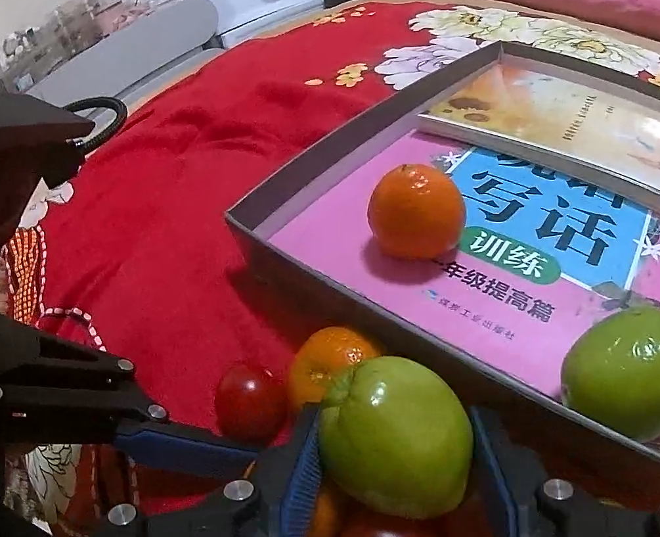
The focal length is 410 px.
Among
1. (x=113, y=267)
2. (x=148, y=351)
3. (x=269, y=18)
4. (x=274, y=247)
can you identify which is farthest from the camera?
(x=269, y=18)

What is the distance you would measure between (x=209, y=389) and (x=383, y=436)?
101 millimetres

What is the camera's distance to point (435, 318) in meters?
0.154

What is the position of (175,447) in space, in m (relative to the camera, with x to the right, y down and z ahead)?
(-0.055, 0.058, 0.121)

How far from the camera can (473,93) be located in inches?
10.65

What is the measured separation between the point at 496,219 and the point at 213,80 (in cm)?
37.0

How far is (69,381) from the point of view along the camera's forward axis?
0.122 meters

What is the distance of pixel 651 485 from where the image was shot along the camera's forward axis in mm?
80

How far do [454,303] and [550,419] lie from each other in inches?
2.71

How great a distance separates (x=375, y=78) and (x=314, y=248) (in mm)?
203

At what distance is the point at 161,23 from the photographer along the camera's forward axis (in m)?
0.983

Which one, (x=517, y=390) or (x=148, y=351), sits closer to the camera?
(x=517, y=390)

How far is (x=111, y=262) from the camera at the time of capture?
0.248 metres

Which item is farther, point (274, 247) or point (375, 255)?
point (375, 255)

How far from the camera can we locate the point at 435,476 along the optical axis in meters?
0.085

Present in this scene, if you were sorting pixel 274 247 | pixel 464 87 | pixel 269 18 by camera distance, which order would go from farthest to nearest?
pixel 269 18, pixel 464 87, pixel 274 247

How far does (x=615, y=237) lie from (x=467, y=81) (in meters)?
0.186

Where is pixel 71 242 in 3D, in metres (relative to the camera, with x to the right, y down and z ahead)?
(-0.202, -0.024, 0.266)

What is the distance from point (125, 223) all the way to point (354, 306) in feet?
0.708

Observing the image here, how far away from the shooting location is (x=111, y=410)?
0.117 m

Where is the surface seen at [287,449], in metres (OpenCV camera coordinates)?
(-0.012, 0.044, 0.092)

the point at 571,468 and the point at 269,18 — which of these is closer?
the point at 571,468

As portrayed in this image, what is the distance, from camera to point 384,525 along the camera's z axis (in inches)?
3.87
